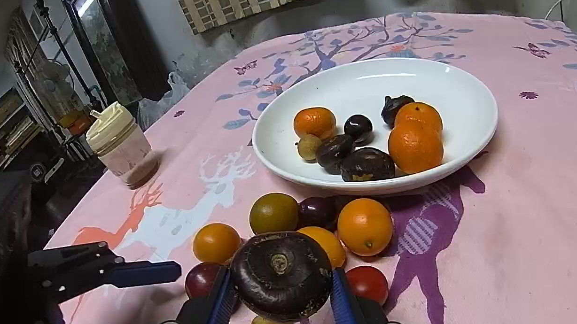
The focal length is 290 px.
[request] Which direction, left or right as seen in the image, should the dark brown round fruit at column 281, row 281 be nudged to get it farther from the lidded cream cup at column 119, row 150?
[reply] right
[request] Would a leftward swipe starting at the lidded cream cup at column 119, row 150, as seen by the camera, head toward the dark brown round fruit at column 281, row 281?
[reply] no
